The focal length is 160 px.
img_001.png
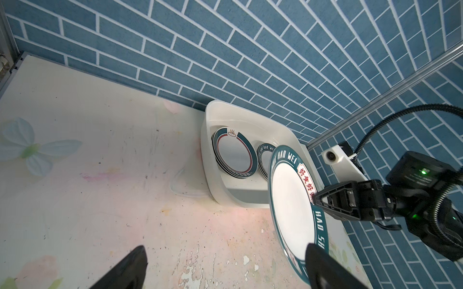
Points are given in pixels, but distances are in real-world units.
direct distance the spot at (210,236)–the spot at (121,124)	335 mm
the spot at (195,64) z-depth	473 mm
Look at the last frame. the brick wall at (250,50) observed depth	464 mm
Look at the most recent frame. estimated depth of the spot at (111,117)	395 mm
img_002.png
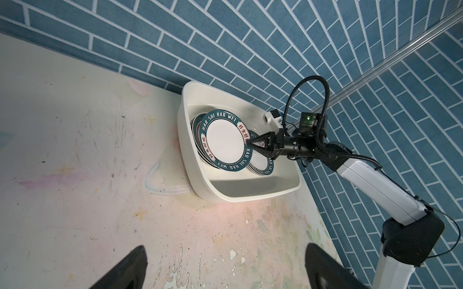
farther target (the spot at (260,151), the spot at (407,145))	the spot at (407,145)
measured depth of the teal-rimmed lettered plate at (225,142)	474 mm
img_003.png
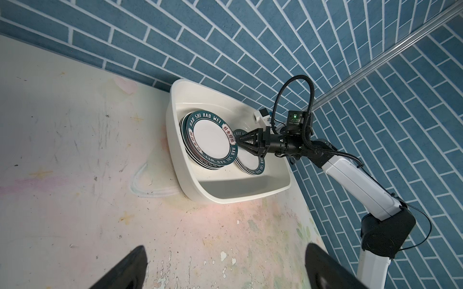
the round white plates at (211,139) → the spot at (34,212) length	371 mm
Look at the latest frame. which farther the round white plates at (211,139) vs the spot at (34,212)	the round white plates at (211,139)
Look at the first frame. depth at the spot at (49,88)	352 mm
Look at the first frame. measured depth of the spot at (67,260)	250 mm
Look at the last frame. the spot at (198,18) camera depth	377 mm
